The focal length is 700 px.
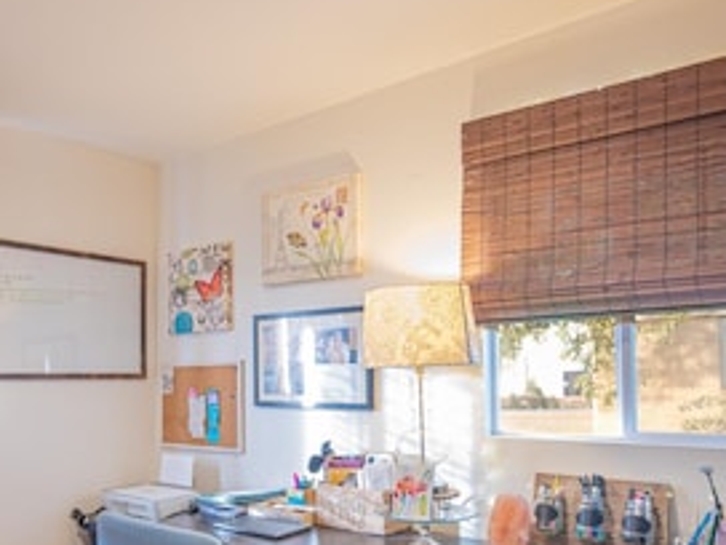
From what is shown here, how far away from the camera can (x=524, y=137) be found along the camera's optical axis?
7.96ft

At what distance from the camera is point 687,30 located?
7.43 feet

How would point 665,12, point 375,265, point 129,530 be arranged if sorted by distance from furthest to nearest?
point 375,265 → point 665,12 → point 129,530

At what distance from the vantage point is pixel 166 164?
352 centimetres

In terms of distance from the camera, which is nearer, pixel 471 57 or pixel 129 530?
pixel 129 530

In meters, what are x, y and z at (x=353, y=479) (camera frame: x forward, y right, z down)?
(2.46, -0.05, 0.75)

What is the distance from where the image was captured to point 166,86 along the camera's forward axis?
8.74 ft

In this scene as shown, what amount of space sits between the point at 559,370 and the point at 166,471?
6.05ft

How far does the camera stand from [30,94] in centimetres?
263

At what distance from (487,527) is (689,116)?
1.34 meters

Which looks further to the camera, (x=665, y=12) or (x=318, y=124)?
(x=318, y=124)

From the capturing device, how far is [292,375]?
2.89 metres

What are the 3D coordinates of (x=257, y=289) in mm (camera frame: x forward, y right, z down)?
(3061, -487, 88)

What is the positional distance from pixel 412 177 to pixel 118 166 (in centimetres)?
154

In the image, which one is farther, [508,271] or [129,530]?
[508,271]

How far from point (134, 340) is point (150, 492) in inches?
33.4

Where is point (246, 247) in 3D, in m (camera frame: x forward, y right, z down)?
(3.13, -0.54, -0.10)

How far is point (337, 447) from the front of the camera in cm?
273

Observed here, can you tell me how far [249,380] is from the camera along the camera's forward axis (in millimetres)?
3029

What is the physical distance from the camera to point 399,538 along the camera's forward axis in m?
2.30

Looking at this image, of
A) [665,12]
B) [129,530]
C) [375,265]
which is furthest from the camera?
[375,265]

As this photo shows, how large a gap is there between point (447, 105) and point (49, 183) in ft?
5.73

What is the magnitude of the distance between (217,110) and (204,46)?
55 centimetres
